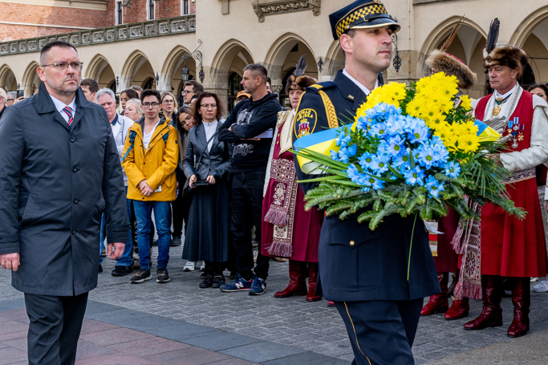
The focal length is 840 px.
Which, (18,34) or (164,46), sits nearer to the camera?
(164,46)

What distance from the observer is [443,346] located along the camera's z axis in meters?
5.99

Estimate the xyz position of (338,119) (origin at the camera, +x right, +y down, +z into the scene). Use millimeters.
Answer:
(265, -262, 3494)

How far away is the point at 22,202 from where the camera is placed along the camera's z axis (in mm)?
4288

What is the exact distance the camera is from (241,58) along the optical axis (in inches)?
1464

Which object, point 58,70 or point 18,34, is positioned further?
point 18,34

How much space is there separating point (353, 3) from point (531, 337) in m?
3.61

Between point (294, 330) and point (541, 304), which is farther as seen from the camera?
point (541, 304)

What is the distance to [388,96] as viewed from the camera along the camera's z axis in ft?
10.6

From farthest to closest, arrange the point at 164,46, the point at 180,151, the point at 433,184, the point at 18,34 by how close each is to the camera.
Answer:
the point at 18,34
the point at 164,46
the point at 180,151
the point at 433,184

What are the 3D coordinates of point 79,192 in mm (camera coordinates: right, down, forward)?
(-1007, 50, 4323)

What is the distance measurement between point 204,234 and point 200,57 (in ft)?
82.0

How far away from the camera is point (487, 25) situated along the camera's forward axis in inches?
928

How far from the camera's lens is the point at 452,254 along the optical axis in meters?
7.14

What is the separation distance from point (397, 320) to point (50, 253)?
75.3 inches

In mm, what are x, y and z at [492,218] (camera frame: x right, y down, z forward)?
(1672, 278, 6495)

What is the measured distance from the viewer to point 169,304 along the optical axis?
25.0ft

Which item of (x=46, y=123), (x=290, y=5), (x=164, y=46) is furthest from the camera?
(x=164, y=46)

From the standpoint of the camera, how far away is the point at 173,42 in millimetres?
34569

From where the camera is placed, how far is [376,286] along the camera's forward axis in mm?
3180

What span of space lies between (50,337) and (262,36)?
87.2 ft

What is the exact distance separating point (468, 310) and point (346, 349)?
1727mm

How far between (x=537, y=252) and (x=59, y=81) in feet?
12.6
